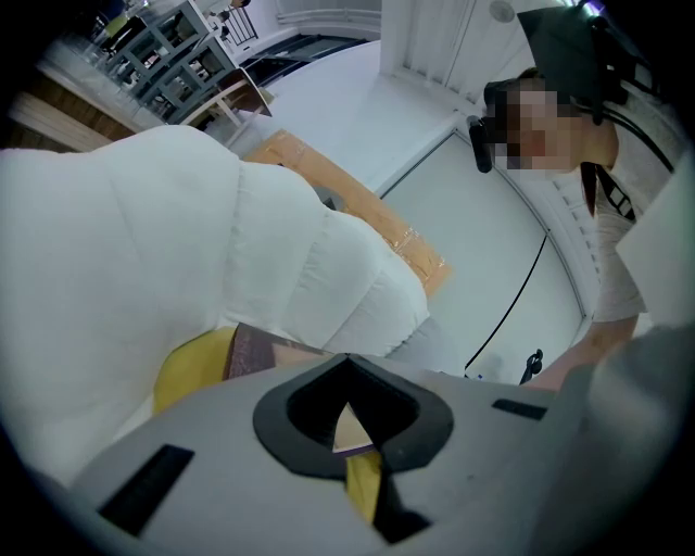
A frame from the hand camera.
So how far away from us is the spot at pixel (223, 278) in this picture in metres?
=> 0.194
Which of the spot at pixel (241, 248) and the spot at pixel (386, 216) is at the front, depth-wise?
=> spot at pixel (241, 248)
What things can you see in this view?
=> There is a puffy white padded item, a brown cardboard piece, a grey gripper part, some chairs and a person wearing head-mounted gear.
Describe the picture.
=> A tilted wide-angle view from a gripper shows a puffy white item up close, with a person in a light top on the right and furniture in the background of a white room.
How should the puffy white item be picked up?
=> Pinch a fold of the fabric gently.
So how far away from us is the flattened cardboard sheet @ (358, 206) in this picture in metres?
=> 1.149
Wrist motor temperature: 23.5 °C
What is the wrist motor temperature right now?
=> The wrist motor temperature is 23.5 °C.
